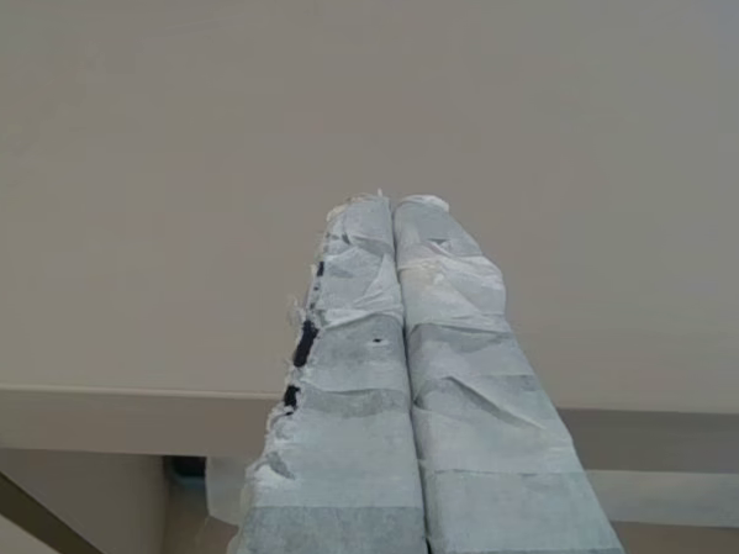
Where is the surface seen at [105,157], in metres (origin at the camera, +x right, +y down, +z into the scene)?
(-0.091, -0.041, 0.271)

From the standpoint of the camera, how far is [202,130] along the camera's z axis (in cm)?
28.0

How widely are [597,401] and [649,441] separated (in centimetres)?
2.6

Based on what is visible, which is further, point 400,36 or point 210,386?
point 400,36

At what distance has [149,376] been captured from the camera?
23.1 centimetres

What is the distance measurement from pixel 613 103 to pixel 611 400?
0.117 m

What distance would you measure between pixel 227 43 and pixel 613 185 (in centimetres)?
15.1

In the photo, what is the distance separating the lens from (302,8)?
314 millimetres

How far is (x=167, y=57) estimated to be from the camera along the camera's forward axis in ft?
0.975

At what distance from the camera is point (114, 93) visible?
287 millimetres

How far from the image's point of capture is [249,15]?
1.020ft

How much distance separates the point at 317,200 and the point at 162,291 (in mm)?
59

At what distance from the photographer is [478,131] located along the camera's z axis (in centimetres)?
28.4

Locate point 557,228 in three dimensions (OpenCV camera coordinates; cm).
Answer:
(6.0, -1.6, 26.4)

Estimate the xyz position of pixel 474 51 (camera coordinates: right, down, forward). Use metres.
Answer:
(0.039, -0.085, 0.305)

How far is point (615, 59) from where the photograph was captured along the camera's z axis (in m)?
0.305

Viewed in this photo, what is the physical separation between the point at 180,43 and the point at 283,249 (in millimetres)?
103

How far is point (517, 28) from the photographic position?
0.312 metres

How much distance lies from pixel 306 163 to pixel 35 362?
109 millimetres
